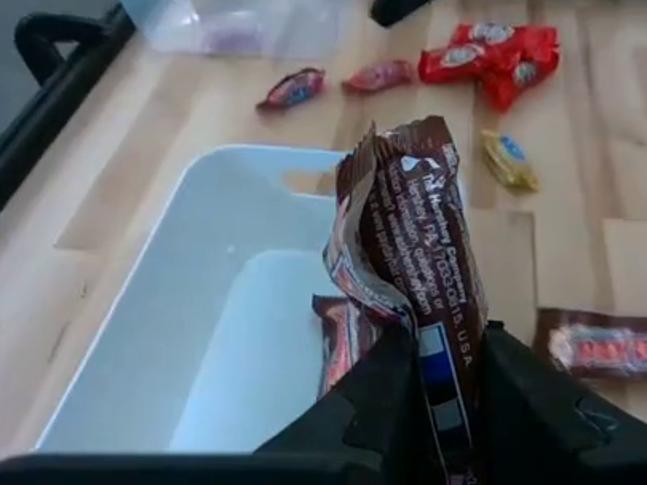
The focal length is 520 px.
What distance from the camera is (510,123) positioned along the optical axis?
372 mm

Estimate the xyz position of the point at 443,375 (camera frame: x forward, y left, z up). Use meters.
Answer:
(0.089, -0.021, -0.024)

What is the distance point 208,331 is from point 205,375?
0.97 inches

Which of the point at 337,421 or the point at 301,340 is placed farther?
the point at 301,340

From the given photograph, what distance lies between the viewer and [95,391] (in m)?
0.213

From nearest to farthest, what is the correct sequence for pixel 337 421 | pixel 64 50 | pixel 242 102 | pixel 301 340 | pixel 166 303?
pixel 337 421 → pixel 166 303 → pixel 301 340 → pixel 242 102 → pixel 64 50

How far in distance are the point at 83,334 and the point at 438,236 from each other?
0.904 ft

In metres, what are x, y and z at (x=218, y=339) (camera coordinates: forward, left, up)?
(0.295, 0.057, -0.053)

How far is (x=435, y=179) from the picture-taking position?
98 millimetres

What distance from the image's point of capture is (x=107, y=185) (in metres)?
0.387

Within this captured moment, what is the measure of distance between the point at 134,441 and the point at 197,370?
0.051 metres

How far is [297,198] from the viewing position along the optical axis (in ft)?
0.957

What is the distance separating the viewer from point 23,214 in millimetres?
382

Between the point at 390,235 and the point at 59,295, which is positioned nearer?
the point at 390,235

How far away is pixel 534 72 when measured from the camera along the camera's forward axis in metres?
0.382

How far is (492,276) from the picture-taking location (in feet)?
0.972

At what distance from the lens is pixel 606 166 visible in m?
0.334

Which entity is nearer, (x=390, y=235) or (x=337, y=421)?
(x=337, y=421)

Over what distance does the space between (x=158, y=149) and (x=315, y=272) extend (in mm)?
171

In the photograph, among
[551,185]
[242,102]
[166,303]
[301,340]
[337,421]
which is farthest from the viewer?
[242,102]

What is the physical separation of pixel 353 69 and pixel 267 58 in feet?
0.256

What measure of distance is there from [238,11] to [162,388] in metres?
0.312

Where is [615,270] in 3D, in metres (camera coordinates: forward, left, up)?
(0.285, -0.173, -0.016)
